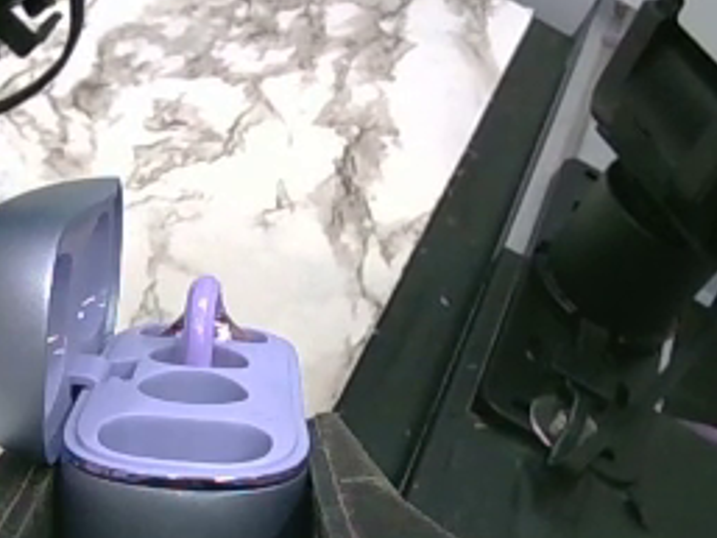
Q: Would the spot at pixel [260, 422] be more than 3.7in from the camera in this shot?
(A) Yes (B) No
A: (A)
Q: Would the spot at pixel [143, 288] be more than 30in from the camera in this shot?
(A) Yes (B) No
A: (B)
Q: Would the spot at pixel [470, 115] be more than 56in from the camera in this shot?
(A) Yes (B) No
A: (B)
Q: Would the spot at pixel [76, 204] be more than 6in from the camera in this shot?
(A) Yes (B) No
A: (B)
